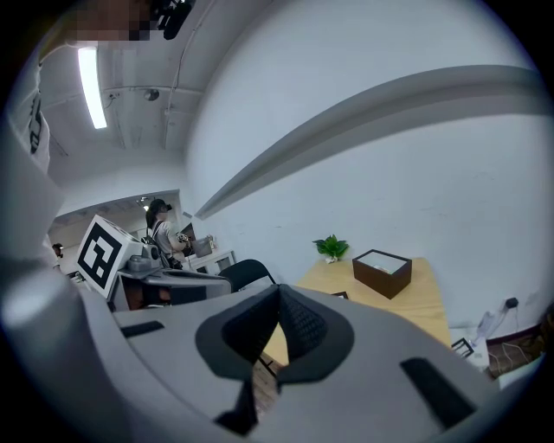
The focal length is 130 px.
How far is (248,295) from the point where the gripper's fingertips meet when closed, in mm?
26

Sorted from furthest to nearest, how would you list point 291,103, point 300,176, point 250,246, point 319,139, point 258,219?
point 250,246
point 258,219
point 300,176
point 319,139
point 291,103

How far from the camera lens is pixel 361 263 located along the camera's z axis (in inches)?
18.23

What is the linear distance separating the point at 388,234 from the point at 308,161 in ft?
1.99

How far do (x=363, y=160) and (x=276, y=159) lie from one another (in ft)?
1.95

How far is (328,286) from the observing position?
53.5 centimetres

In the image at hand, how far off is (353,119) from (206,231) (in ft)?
9.74

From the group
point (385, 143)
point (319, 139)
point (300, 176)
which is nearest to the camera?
point (385, 143)

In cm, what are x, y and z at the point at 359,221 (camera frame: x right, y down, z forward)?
(42.1, 0.5, 63.0)

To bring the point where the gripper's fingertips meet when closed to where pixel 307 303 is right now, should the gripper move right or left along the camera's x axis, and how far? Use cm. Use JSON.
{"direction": "right", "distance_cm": 2.5}

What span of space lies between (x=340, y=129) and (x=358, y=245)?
2.098ft

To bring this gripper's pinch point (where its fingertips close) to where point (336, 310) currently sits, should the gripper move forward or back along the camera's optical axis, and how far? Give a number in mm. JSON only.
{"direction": "back", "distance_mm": 41}

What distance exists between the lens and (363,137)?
0.52 m

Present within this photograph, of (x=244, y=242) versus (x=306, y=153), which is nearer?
(x=306, y=153)

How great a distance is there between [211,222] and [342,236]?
7.275 feet

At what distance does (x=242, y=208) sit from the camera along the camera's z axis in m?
1.38

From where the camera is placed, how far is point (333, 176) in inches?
26.61

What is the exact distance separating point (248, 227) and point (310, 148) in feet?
3.18

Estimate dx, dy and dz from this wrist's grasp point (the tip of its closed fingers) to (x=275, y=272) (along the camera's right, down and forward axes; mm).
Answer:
(-35, 456, 1119)

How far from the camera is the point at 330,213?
738 millimetres

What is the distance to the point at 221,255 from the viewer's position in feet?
5.66

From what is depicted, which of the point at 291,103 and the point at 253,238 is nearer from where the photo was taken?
the point at 291,103

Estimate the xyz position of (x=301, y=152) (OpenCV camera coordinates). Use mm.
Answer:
(138, -437, 776)

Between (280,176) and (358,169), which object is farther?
(280,176)

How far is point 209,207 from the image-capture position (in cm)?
210.2

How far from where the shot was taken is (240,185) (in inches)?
52.16

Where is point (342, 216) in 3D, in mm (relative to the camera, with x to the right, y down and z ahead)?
(348, -24, 691)
